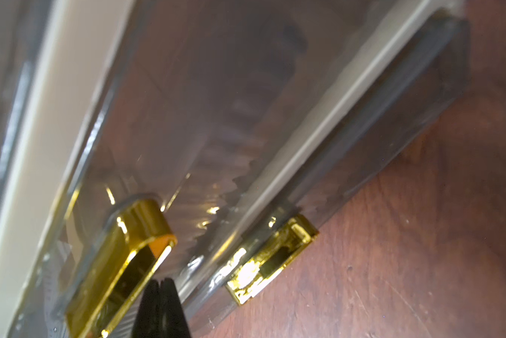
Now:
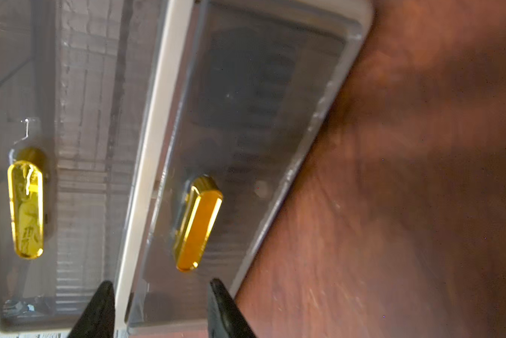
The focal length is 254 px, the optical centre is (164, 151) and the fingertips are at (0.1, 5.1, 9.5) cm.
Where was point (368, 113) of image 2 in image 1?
[464, 140]
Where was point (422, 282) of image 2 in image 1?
out of view
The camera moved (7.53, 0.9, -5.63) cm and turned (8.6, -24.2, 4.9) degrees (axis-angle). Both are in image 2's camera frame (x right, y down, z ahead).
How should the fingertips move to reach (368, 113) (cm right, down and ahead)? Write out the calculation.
Match in image 1: (464, 140)
Lens distortion: small
With the camera's turn undone = (464, 140) rotated by (-8.6, 24.2, -4.9) degrees = (1033, 122)
Shift in x = 1033 - 368 = 665 px
Pixels from centre = 1033 - 164 = 869 px
Depth = (focal length * move right - pixels from centre * move ahead) / shift = (254 * 7.53 - 869 * (-5.63)) / 665 = (1912.62 - (-4892.47)) / 665 = 6805.09 / 665 = 10.2 cm
Right of the camera ≈ 8.3 cm
Down from the camera ≈ -1.4 cm
Offset = (right, down, depth) - fingertips = (8.3, -1.4, 10.2) - (0.1, 5.1, 9.5) = (8.2, -6.5, 0.7) cm
Between the fingers? no
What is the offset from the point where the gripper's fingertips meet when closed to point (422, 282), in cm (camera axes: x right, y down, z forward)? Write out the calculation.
Match in image 1: out of view, so can't triangulate
Depth ≈ 8.2 cm
Right of the camera ≈ 8.4 cm
Down from the camera ≈ 4.0 cm
Offset = (right, down, depth) - fingertips = (8.4, 4.0, 8.2) - (0.1, 5.1, 9.5) = (8.3, -1.1, -1.3) cm
Between the fingers? no
